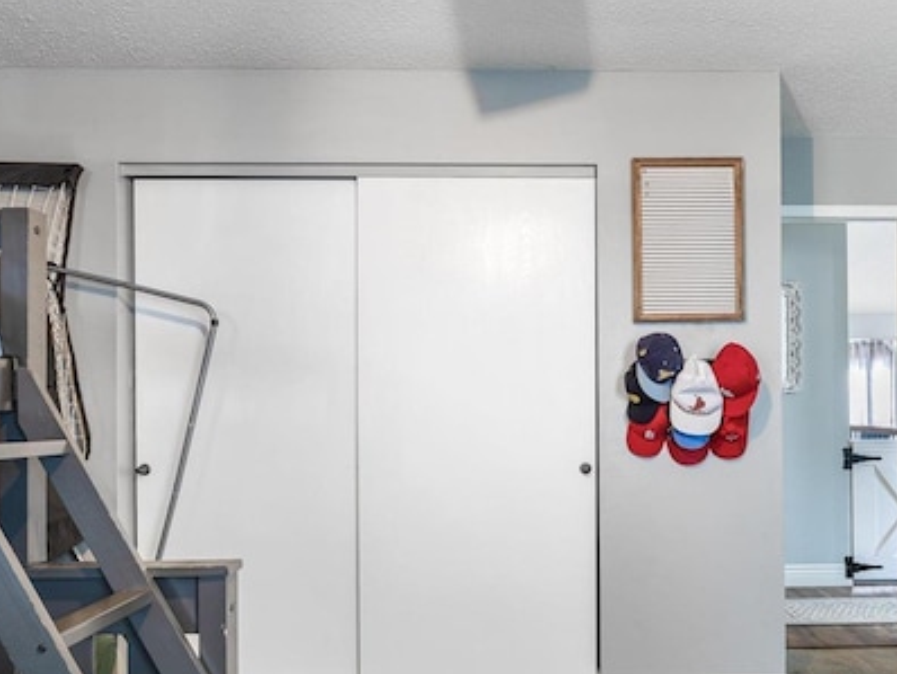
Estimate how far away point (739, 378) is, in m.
2.707
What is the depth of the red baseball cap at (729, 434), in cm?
276.2
